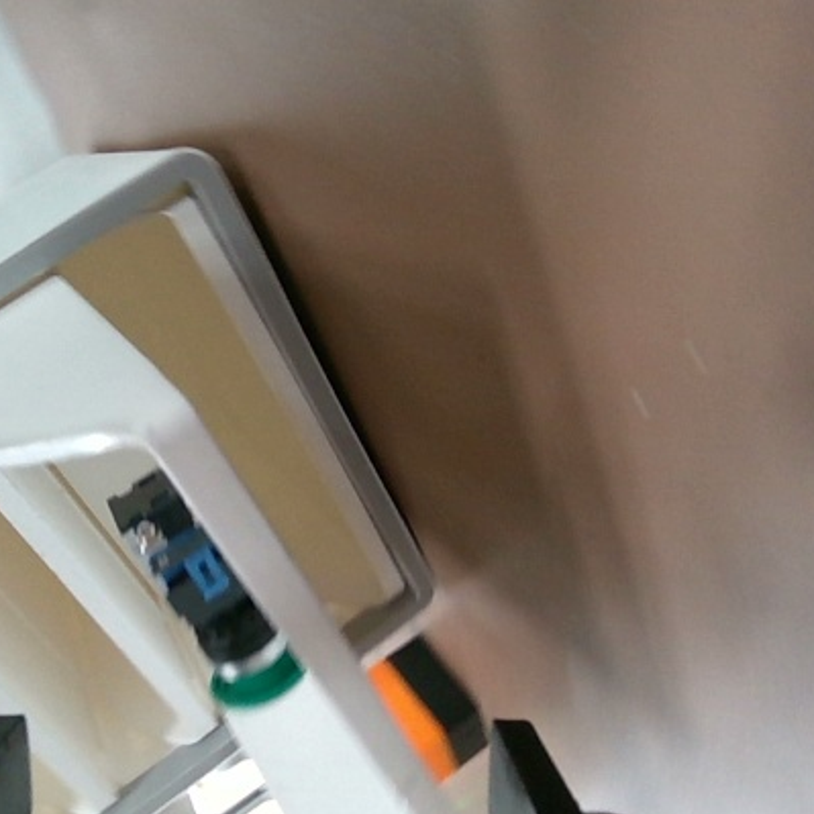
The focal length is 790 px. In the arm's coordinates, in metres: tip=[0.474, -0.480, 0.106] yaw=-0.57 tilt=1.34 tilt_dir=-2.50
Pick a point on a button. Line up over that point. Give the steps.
Button: at (202, 588)
Spot straight below the gripper: (663, 470)
Gap right in the image ≈ -0.054 m
Gap up in the image ≈ -0.074 m
Image right, in the arm's axes = (cos(yaw), sin(yaw)) = (cos(-0.57), sin(-0.57)) = (0.842, -0.540)
Image up, in the arm's axes = (-sin(yaw), cos(yaw)) = (0.540, 0.842)
Move = gap right × image right + gap up × image up = -0.054 × (0.842, -0.540) + (-0.074) × (0.540, 0.842) = (-0.085, -0.033) m
Goal = tip + move = (0.474, -0.480) + (-0.085, -0.033) = (0.389, -0.513) m
Distance to move = √((-0.085)² + (-0.033)²) = 0.091 m
Lined up before moving (within 0.02 m)? 0.091 ≥ 0.02, so no
